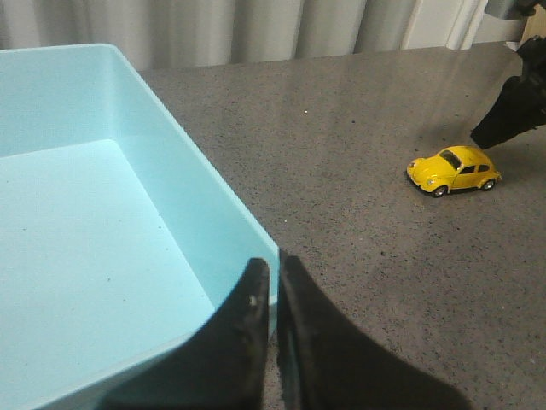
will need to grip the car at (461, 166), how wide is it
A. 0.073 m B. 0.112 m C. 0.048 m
C. 0.048 m
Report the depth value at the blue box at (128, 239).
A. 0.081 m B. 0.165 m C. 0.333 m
C. 0.333 m
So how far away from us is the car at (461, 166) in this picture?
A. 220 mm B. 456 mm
B. 456 mm
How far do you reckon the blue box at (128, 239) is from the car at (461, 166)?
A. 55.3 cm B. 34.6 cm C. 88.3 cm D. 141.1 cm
B. 34.6 cm
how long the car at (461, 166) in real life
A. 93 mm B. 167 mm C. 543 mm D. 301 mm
A. 93 mm
